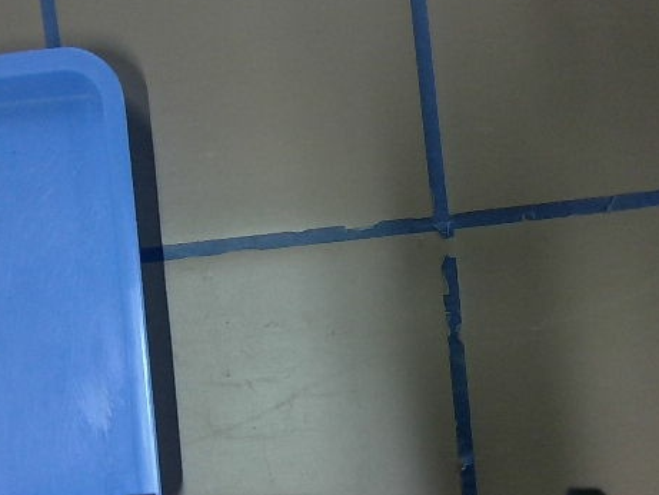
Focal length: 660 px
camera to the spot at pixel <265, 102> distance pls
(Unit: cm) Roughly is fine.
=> Around 43 centimetres.
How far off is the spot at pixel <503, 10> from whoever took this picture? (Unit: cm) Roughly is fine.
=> That's 42 centimetres.
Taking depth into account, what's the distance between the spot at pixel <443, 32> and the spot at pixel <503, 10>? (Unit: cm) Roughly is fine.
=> I get 4 centimetres.
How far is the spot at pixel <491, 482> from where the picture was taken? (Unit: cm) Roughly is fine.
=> Approximately 43 centimetres.
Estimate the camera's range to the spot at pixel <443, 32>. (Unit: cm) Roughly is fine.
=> Roughly 42 centimetres.
